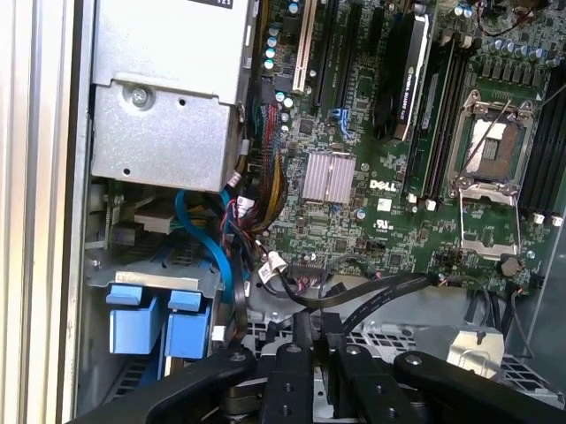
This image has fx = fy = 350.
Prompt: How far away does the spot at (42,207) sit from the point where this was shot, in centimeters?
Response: 16

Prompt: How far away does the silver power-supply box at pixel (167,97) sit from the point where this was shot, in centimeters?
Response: 16

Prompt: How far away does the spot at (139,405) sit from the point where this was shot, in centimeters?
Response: 9

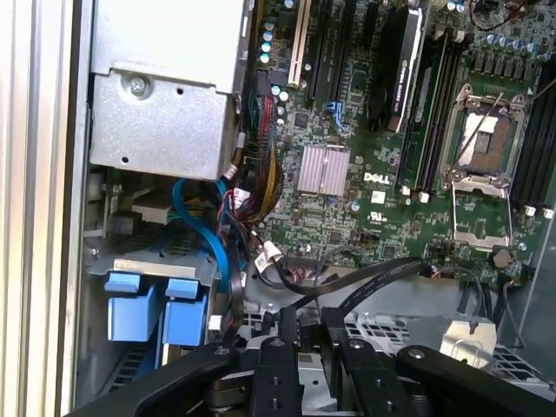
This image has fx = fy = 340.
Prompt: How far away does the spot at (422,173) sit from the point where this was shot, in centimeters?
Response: 32

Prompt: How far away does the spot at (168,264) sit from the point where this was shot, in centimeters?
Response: 19

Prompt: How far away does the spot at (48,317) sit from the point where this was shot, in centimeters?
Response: 17

